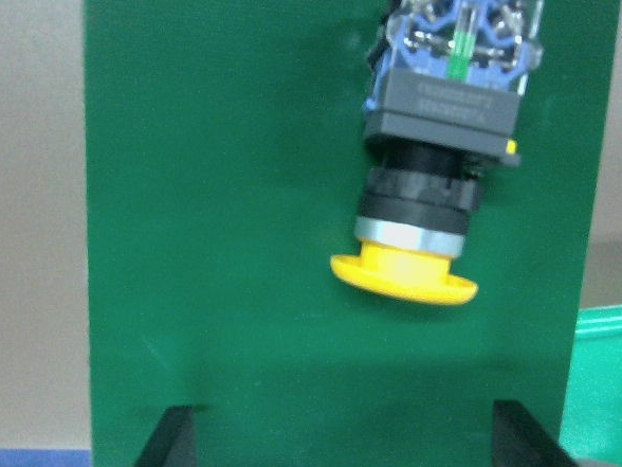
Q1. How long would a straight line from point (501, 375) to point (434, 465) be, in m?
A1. Close to 0.038 m.

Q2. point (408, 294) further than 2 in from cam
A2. Yes.

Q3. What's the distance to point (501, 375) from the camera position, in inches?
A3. The camera is 6.3 in from point (501, 375).

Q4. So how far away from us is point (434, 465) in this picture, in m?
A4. Approximately 0.164 m.

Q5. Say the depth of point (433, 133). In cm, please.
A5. 11.8 cm from the camera.

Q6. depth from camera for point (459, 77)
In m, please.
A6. It's 0.120 m away.

